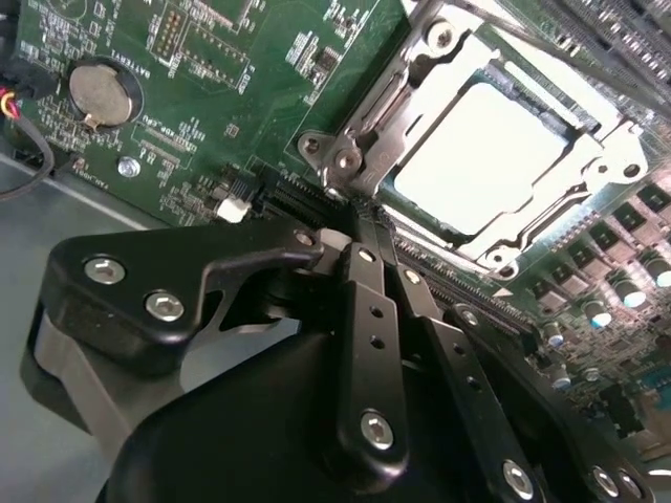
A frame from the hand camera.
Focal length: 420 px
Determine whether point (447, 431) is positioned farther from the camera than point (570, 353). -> No
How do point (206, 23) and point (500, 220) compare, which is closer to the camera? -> Point (206, 23)
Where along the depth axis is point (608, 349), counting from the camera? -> 0.193 m
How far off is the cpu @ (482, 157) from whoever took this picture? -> 0.134 m
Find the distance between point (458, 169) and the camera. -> 0.136 m
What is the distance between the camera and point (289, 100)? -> 0.135 m
